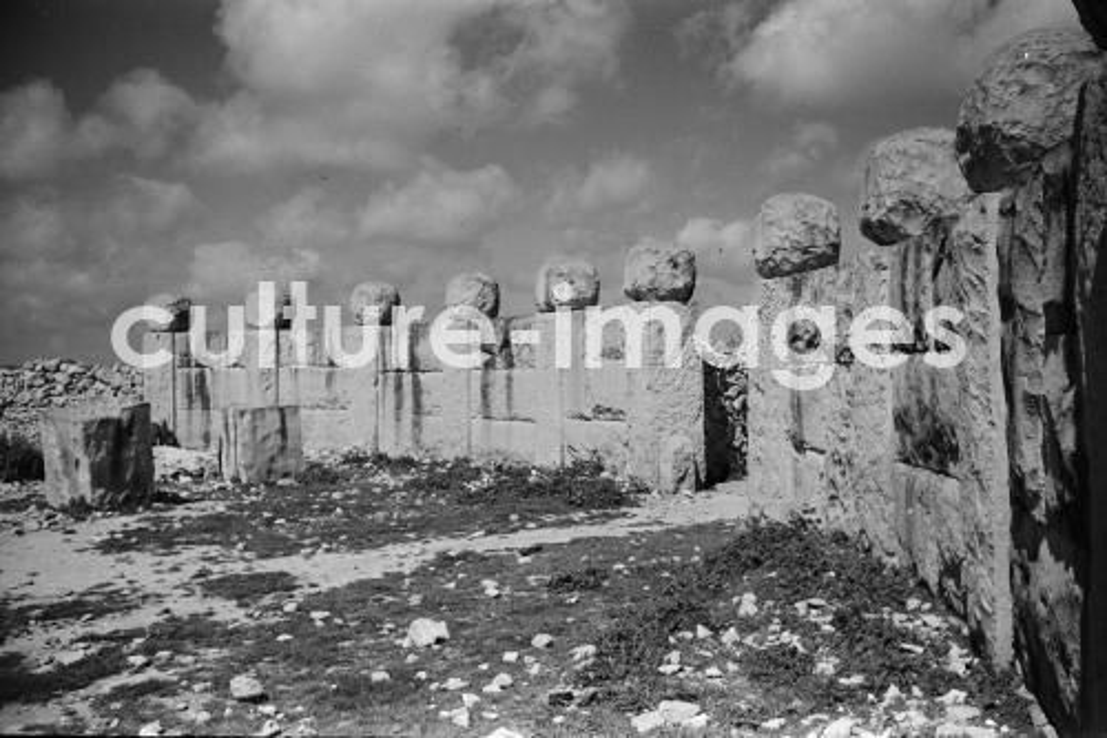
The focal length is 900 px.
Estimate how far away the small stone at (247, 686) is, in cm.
376.4
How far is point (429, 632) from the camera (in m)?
4.625
